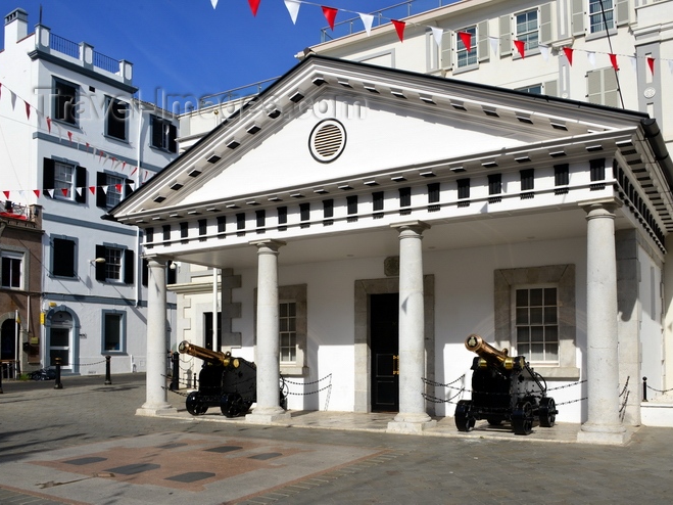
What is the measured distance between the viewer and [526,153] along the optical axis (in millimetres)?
11269

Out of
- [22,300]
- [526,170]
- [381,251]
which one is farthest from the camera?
[22,300]

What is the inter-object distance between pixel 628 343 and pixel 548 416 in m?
1.89

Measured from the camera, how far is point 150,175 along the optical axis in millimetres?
37501

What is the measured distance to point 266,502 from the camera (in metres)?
7.52

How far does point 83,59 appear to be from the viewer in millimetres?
33861

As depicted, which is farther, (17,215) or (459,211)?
(17,215)

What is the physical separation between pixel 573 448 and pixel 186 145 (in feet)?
52.3

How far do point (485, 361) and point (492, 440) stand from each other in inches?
50.4

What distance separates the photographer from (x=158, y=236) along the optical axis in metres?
16.2

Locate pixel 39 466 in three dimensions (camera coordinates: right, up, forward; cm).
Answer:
(-402, -289, 967)

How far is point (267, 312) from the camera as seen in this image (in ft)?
46.9

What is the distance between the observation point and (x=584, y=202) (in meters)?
11.0

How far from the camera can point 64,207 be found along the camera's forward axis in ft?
107

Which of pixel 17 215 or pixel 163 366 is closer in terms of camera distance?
pixel 163 366

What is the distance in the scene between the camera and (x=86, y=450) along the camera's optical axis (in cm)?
1105

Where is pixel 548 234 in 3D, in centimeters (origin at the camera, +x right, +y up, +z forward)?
(409, 34, 1383)

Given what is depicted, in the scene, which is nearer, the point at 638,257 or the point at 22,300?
the point at 638,257

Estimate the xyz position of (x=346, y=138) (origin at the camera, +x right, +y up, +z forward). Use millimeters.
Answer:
(194, 2168, 13650)

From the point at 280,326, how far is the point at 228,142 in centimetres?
504

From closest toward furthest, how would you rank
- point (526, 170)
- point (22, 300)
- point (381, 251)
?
point (526, 170)
point (381, 251)
point (22, 300)

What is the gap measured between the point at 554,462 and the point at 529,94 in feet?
18.4

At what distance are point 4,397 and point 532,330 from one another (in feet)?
49.1
